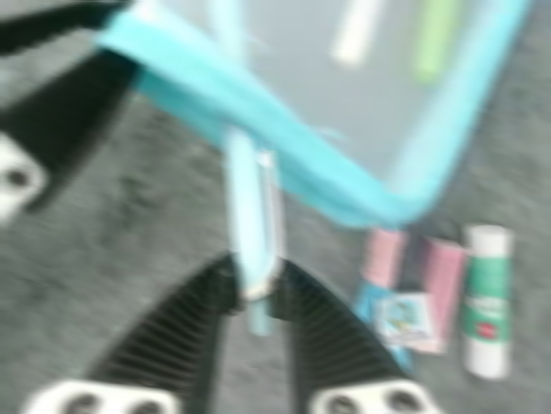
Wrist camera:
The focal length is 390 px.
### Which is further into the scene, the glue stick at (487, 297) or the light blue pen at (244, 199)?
glue stick

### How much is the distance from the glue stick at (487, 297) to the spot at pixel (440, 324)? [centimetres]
2.8

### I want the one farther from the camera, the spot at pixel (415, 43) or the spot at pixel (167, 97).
spot at pixel (415, 43)

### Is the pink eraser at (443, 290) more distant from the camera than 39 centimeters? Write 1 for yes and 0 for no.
0

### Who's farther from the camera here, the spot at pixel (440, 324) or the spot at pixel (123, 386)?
spot at pixel (440, 324)

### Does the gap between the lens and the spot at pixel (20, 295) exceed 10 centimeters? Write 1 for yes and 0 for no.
1

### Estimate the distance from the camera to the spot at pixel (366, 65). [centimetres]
19.1

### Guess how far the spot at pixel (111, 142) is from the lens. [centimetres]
19.3

